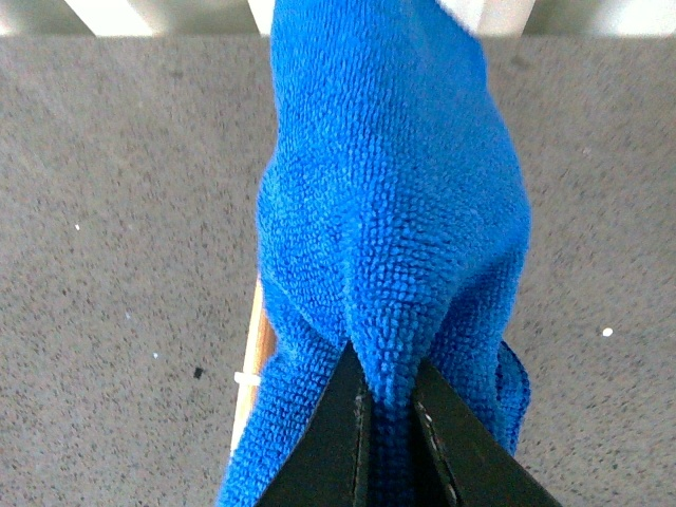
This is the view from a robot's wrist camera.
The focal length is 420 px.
In this photo, does point (580, 364) lie less than 600 millimetres from the point the shot was taken from? Write 1 for yes and 0 for no.
Answer:
1
Estimate depth: the plush towel at (391, 189). Roughly is fine. Say it as you would aloud.
Answer:
ninety-eight millimetres
Tell me how far into the scene point (314, 423) sits, measured from the camera. Roughly is fine. Say it as you would aloud.
Answer:
sixty-eight millimetres
i need the depth for point (617, 401)
Roughly is fine. Say it as you would aloud.
Answer:
two hundred sixty millimetres
How far from the camera would you say point (58, 331) is? Roughly is fine. Say it as you would aloud.
Answer:
three hundred thirteen millimetres
What's the z-distance of point (77, 303) from the camera? Roughly is fine. Say it as you would aloud.
Answer:
three hundred eighteen millimetres
how far away is point (590, 477) from the camera in this shot
Roughly is fine. Say it as you would aloud.
Answer:
two hundred fifty millimetres
Camera-to-point (334, 151) range? Roughly is fine. Say it as you would aloud.
Answer:
one hundred fourteen millimetres
